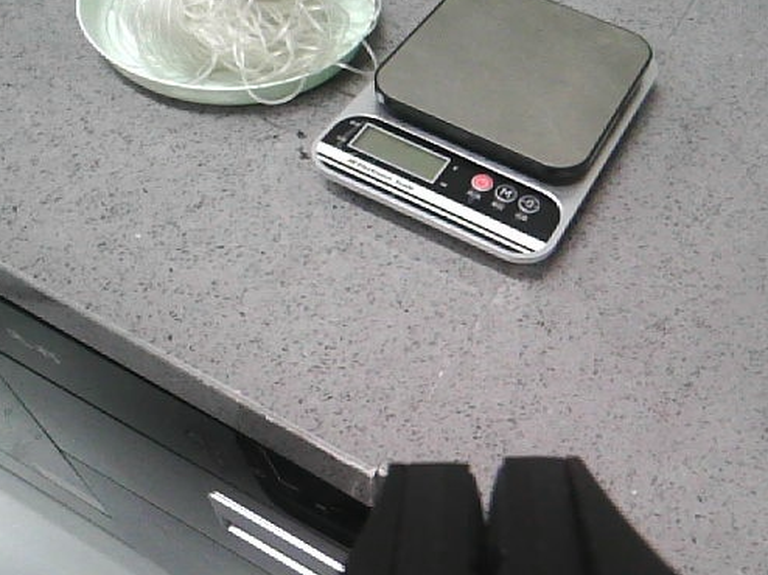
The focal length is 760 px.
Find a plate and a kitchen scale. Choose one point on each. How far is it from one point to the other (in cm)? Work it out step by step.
Plate: pixel (111, 39), depth ≈ 47.3 cm
Kitchen scale: pixel (488, 125), depth ≈ 43.6 cm
Gap across the image ≈ 23.8 cm
Depth gap = 47.3 - 43.6 = 3.7 cm
Total distance = sqrt(gap across the image^2 + depth gap^2) = sqrt(23.8^2 + 3.7^2) = 24.1 cm
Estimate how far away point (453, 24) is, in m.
0.483
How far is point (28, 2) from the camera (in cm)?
50.6
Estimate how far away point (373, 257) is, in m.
0.417
